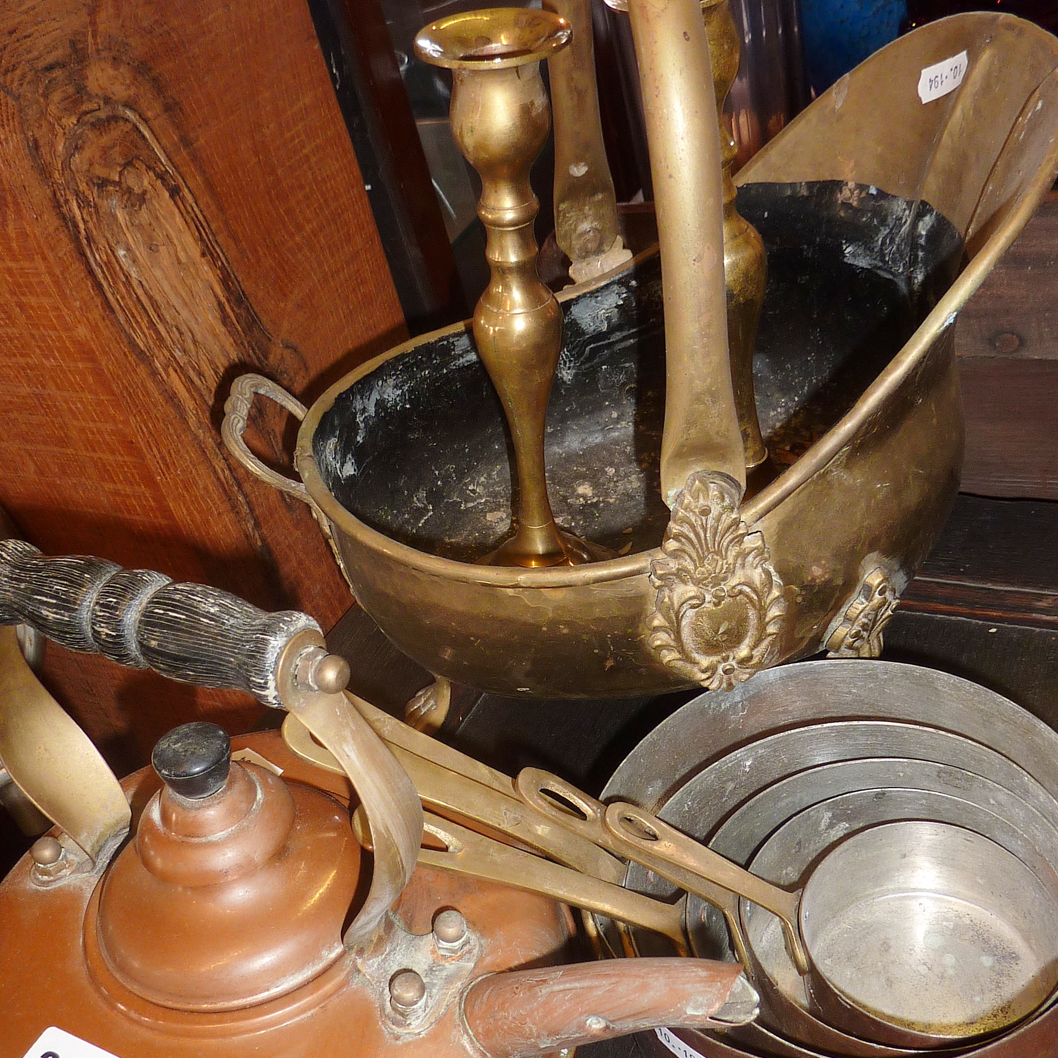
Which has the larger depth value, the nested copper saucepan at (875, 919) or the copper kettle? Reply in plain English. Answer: Of the nested copper saucepan at (875, 919) and the copper kettle, the more distant from the viewpoint is the nested copper saucepan.
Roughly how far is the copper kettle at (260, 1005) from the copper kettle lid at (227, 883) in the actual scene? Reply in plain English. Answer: The straight-line distance between the copper kettle at (260, 1005) and the copper kettle lid at (227, 883) is 4.1 centimetres.
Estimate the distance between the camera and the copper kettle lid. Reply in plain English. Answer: The copper kettle lid lies at roughly 60.5 centimetres from the camera.
